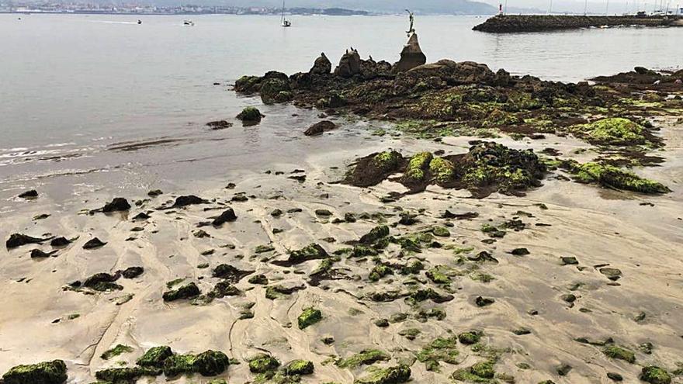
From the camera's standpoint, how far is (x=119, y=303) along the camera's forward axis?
8.23 meters

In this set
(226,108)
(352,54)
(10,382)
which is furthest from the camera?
(352,54)

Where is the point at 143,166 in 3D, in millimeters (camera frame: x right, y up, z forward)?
(-5981, 772, 16312)

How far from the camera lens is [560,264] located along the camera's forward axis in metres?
8.98

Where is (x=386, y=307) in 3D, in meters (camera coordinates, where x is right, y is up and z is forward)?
(0.65, -1.68, 7.87)

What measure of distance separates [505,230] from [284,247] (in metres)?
4.26

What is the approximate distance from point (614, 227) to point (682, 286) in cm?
242

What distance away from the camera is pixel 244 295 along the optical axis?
8.35m

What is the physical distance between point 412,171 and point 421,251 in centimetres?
459

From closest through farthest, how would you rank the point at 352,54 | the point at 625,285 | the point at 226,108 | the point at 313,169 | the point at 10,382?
1. the point at 10,382
2. the point at 625,285
3. the point at 313,169
4. the point at 226,108
5. the point at 352,54

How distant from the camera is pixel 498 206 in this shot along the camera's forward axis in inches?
465

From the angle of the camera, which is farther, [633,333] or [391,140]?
[391,140]

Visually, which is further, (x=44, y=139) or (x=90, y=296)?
(x=44, y=139)

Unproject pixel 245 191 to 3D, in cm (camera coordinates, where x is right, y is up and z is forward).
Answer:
(-241, 2, 1359)

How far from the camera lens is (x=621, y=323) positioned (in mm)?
7270

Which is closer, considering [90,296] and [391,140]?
[90,296]

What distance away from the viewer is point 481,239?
33.2 ft

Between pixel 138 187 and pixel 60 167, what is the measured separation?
3.58m

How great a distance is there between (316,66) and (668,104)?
19839 mm

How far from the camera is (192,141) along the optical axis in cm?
1991

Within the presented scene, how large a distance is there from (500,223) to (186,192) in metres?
7.64

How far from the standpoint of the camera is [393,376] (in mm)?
6160

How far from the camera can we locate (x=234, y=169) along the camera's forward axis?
51.8 feet
